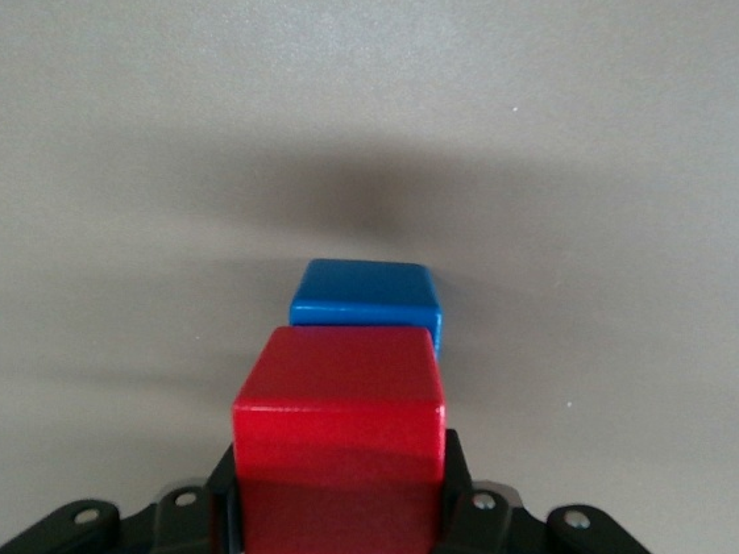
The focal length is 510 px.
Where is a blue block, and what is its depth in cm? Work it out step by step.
Location: (343, 291)
Edges: (300, 283), (440, 311)
Size in pixels = √((440 - 300)² + (311 - 283)²) = 143 px
Physical size ≈ 5.0 cm
Distance from the camera = focal length · physical size / size in pixels = 510 · 5.0 / 143 = 17.8 cm
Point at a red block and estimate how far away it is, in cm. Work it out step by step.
Location: (339, 420)
Edges: (235, 448), (443, 448)
Size in pixels = 443 - 235 = 208 px
Physical size ≈ 5.0 cm
Distance from the camera = focal length · physical size / size in pixels = 510 · 5.0 / 208 = 12.3 cm
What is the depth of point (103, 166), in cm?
19.4
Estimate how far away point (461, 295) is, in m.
0.21
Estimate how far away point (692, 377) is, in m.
0.23
